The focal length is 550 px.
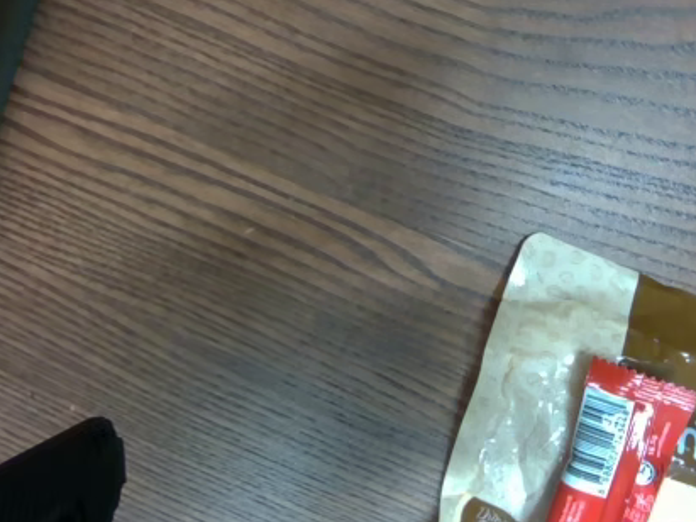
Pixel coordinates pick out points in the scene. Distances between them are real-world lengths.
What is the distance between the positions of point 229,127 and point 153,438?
0.12 meters

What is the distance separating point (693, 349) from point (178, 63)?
0.686 ft

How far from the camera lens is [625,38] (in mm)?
180

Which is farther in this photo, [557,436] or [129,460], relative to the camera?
[129,460]

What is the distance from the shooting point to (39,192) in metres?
0.22

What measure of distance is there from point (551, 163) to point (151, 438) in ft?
0.61

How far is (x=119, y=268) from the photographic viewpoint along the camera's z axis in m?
0.22

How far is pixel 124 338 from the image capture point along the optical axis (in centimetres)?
22.3

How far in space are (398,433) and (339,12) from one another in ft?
0.51

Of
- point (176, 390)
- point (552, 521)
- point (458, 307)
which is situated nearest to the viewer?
point (552, 521)

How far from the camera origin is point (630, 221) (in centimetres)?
18.7

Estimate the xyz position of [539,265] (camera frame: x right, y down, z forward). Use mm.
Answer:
(69, 2, 192)

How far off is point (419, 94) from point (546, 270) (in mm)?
78

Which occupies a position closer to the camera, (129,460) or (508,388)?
(508,388)

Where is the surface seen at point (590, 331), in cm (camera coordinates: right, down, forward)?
(8.4, 2.4, 18.2)

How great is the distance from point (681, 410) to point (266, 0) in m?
0.20

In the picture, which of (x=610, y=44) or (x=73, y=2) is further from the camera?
(x=73, y=2)

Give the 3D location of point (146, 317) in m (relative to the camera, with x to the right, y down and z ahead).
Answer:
(-0.077, 0.022, 0.221)

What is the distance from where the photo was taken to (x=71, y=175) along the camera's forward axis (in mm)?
218

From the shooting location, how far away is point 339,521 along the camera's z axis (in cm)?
21.9

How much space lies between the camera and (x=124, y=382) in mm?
225

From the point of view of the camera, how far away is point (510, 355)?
0.19 m

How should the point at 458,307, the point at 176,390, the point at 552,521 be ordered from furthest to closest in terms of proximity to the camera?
the point at 176,390 > the point at 458,307 > the point at 552,521
